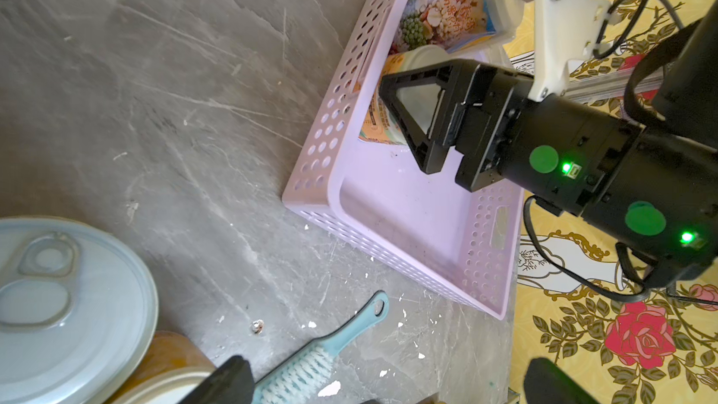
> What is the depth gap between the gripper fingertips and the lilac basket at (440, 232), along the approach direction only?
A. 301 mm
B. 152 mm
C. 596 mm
A
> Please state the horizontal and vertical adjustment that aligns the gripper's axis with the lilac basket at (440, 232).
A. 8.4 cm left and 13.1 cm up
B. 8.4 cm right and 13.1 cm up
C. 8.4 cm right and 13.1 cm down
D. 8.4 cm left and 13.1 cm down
C
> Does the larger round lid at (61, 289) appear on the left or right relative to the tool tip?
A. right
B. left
B
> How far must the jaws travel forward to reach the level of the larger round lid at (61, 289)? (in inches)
0.8 in
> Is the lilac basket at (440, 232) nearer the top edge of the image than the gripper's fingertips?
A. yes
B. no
A
